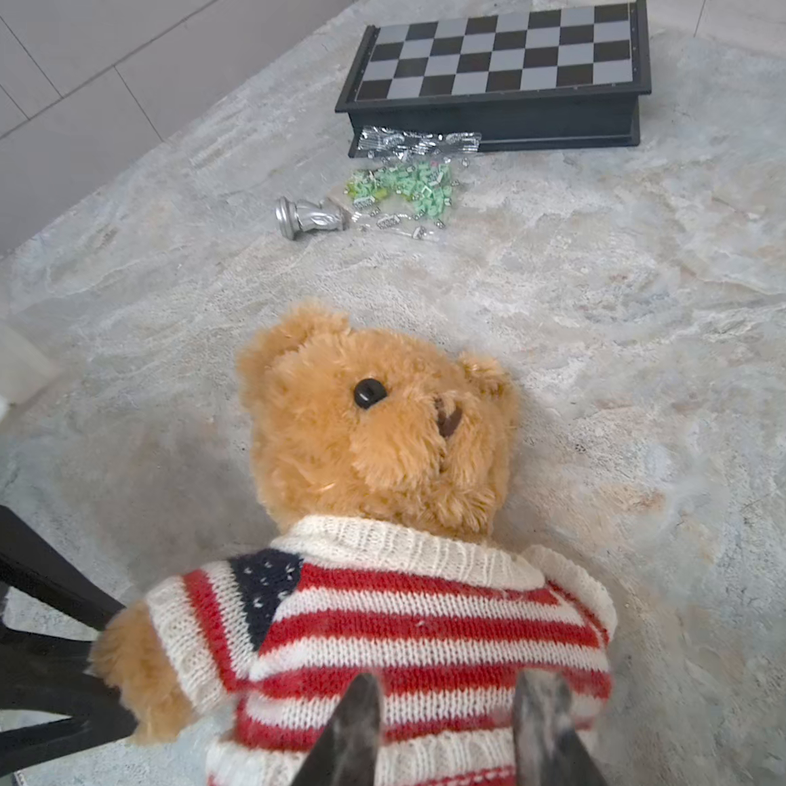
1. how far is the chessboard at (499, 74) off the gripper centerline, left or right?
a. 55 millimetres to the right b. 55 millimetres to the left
a.
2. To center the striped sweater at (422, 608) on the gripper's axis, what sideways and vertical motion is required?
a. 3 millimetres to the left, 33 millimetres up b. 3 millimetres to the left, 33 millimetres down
b.
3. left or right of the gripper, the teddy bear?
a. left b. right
a.
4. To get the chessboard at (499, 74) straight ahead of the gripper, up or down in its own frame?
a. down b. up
b.
